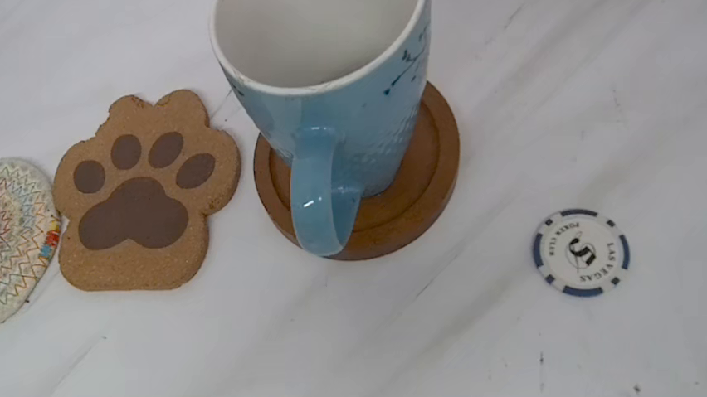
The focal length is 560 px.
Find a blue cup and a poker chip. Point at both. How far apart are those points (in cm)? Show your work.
Blue cup: pixel (324, 44), depth: about 26.0 cm
Poker chip: pixel (582, 252), depth: about 25.7 cm
Gap in the image plane: about 14.9 cm
Depth gap = 26.0 - 25.7 = 0.3 cm
Distance = sqrt(gap in the image plane^2 + depth gap^2) = sqrt(14.9^2 + 0.3^2) = 14.9 cm
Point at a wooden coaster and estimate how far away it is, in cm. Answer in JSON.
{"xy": [411, 216], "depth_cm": 27.4}
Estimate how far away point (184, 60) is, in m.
0.362
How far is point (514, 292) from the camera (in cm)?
25.9
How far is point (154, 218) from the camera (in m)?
0.317
